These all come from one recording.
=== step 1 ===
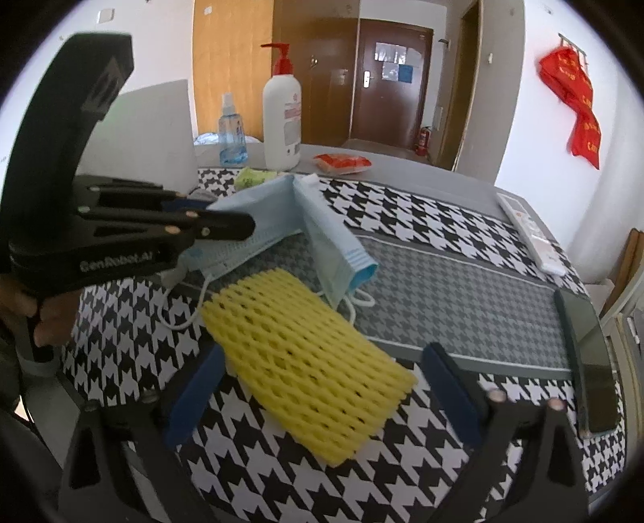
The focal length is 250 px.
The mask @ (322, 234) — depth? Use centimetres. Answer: 14.5 centimeters or so.
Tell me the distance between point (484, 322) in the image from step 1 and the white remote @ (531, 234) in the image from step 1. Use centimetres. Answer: Around 17.9 centimeters, point to point.
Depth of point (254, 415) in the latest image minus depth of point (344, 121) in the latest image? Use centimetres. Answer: Roughly -274.1 centimeters.
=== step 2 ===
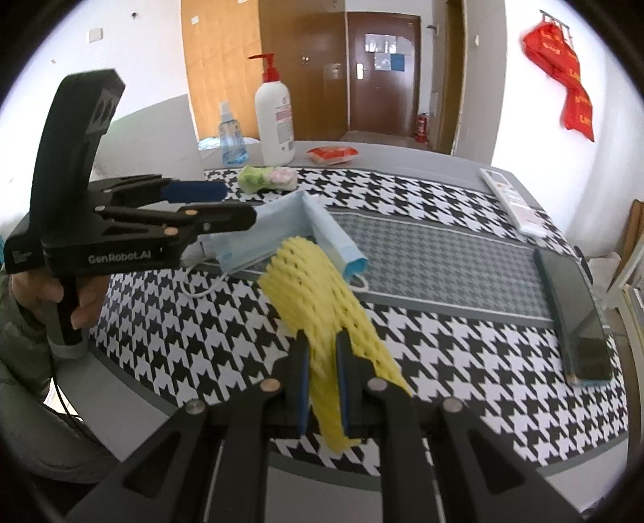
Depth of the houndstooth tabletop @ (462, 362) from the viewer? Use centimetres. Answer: Somewhere near 13.7 centimeters.
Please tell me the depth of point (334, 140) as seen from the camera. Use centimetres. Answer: It's 272.0 centimeters away.
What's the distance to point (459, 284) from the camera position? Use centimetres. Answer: About 18.4 centimeters from the camera.
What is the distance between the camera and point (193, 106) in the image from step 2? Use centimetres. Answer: Close to 122.3 centimeters.
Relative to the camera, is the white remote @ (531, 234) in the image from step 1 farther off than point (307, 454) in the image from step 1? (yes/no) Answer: Yes
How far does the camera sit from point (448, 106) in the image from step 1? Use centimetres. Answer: It's 189.1 centimeters away.
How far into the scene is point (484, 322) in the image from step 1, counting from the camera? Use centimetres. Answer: Around 15.8 centimeters.
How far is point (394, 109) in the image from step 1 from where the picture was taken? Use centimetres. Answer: I'd say 286.4 centimeters.
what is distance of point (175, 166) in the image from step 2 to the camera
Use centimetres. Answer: Depth: 27.1 centimeters.
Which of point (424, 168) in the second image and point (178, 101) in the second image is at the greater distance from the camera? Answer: point (424, 168) in the second image
